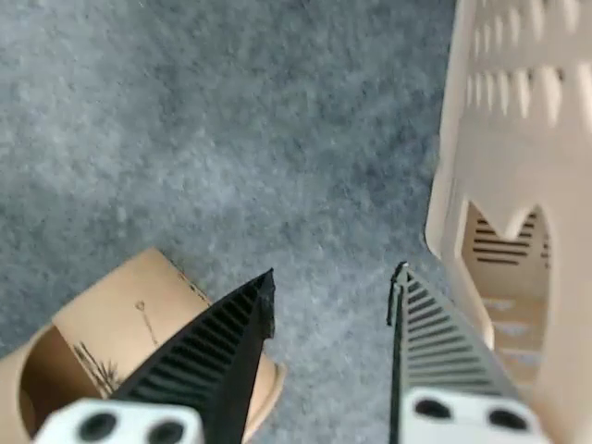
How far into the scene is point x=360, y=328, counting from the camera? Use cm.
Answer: 21.9 cm.
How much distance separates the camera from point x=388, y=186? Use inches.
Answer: 7.7 in.
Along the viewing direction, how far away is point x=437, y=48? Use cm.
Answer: 17.5 cm.
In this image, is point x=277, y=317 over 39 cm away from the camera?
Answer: No.
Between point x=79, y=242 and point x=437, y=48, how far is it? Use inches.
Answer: 7.7 in.
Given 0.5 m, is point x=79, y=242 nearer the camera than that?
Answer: Yes.
